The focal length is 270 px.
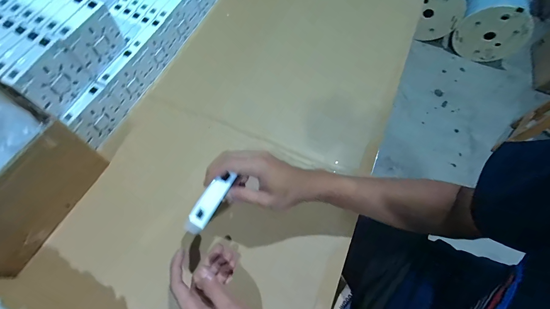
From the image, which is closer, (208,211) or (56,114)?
(208,211)

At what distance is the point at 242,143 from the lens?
1.743 feet

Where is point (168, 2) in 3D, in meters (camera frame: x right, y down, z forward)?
(-0.213, -0.304, 0.543)

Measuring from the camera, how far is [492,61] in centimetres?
171.7

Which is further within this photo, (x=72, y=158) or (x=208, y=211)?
(x=72, y=158)

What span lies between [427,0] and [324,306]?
5.700 ft

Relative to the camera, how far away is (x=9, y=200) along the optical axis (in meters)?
0.351

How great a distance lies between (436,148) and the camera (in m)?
1.463

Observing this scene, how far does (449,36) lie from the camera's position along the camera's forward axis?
5.591 ft

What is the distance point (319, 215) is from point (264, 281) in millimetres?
137

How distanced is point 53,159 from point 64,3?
0.229 m

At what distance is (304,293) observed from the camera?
429 millimetres

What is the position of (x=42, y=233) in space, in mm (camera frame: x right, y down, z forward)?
(-354, 121, 416)

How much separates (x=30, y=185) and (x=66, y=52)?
0.629 feet

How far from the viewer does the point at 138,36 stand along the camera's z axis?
50.2 centimetres

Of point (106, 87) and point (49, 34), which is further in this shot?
point (106, 87)

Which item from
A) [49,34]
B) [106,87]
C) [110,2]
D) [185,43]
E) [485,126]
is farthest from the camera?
[485,126]

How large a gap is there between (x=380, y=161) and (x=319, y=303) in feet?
3.599

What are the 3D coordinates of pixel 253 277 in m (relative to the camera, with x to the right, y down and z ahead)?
(-0.034, 0.193, 0.428)

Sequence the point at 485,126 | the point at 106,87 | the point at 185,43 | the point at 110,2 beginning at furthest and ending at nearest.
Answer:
the point at 485,126 → the point at 185,43 → the point at 110,2 → the point at 106,87

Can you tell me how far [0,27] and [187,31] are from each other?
31.5cm

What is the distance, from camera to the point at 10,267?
0.378 m

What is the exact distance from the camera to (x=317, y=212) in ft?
1.511
